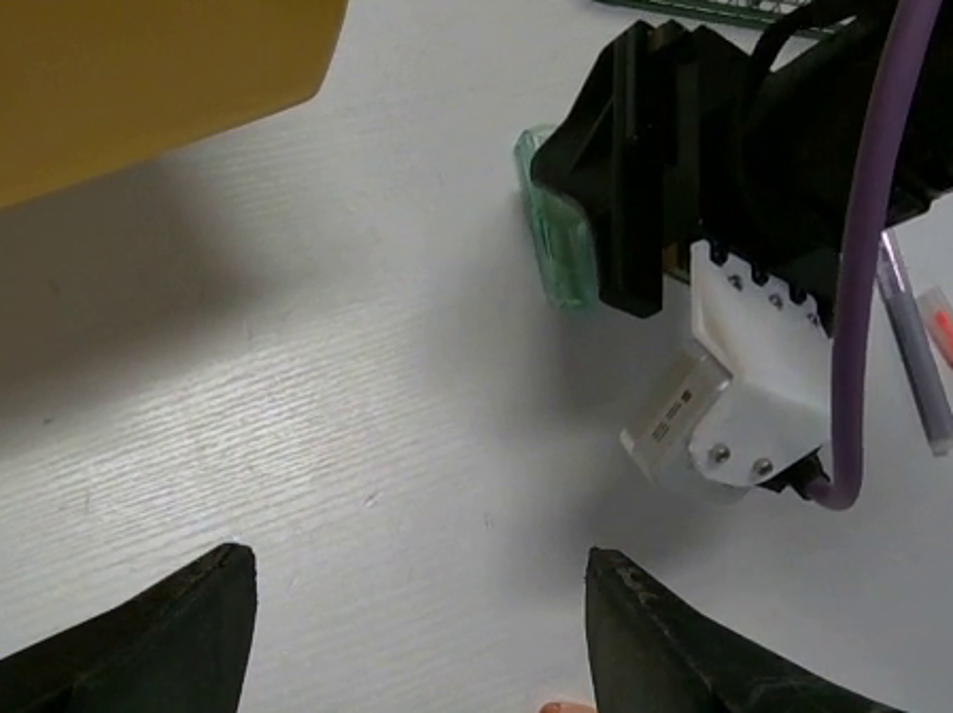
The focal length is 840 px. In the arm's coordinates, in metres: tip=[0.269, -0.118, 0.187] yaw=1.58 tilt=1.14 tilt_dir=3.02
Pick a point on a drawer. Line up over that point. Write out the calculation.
Drawer: pixel (54, 71)
Going straight down, the gripper lands at: (307, 622)
Offset right in the picture: about -0.077 m
Offset up in the picture: about 0.113 m
Picture right, in the arm's axes = (cos(yaw), sin(yaw)) = (cos(1.58), sin(1.58)) = (-0.009, 1.000)
Picture up, in the arm's axes = (-sin(yaw), cos(yaw)) = (-1.000, -0.009)
Move = offset right * picture right + offset up * picture up = -0.077 * (-0.009, 1.000) + 0.113 * (-1.000, -0.009) = (-0.112, -0.078) m
Target = tip + move = (0.269, -0.118) + (-0.112, -0.078) = (0.157, -0.196) m
Length of the move = sqrt((-0.112)^2 + (-0.078)^2) = 0.136 m
Already lined up (within 0.02 m)? 0.136 >= 0.02, so no
